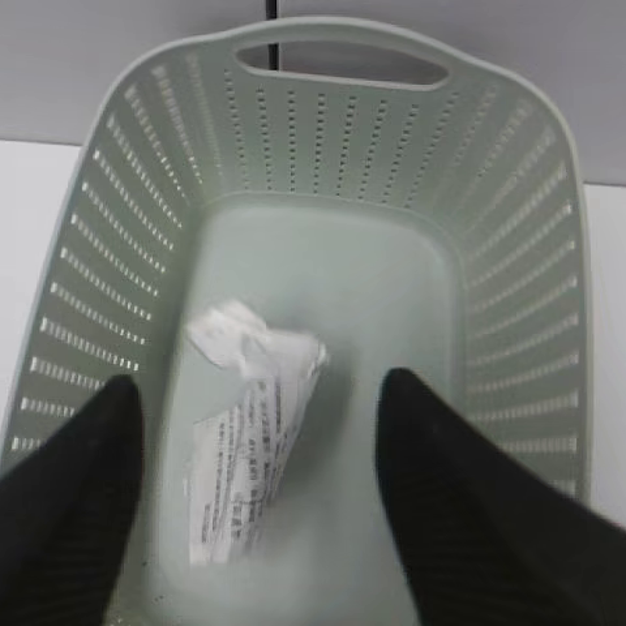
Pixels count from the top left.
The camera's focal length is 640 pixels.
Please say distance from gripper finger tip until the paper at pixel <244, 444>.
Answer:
It's 0.132 m.
